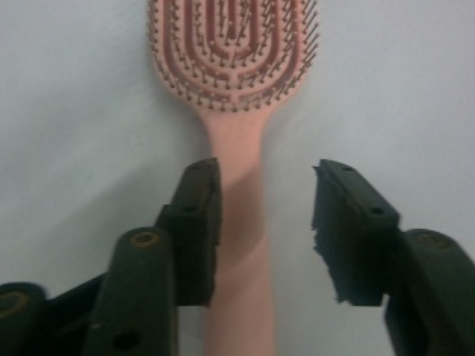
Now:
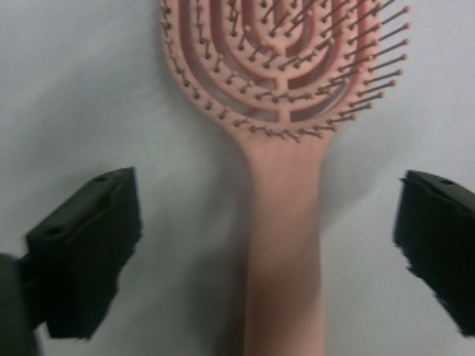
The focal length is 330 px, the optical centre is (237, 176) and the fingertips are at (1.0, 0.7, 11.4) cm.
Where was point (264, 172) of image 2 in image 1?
[218, 138]
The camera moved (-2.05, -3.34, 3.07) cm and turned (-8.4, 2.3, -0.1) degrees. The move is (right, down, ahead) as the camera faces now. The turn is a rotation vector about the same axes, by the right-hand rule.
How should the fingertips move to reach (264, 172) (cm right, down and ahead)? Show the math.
In image 1: (218, 138)
Lens distortion: small
With the camera's turn undone = (218, 138) rotated by (8.4, -2.3, 0.1) degrees = (204, 88)
Parallax in y = 88 - 172 = -84 px
Pixels from centre = 88 - 176 = -88 px
Depth = (focal length × move down - pixels from centre × move ahead) / parallax = (330 × (-3.34) - (-88) × 3.07) / (-84) = (-1102.2 - (-270.16)) / (-84) = -832.04 / (-84) = 9.9 cm
Right of the camera = (x - centre x) × depth / focal length = (264 - 237) × 9.9 / 330 = 0.8 cm
Down from the camera = (y - centre y) × depth / focal length = (172 - 176) × 9.9 / 330 = -0.1 cm
Offset = (right, down, depth) - fingertips = (0.8, -0.1, 9.9) - (1.0, 0.7, 11.4) = (-0.2, -0.8, -1.5) cm
Would closing now pinch that exact spot? maybe
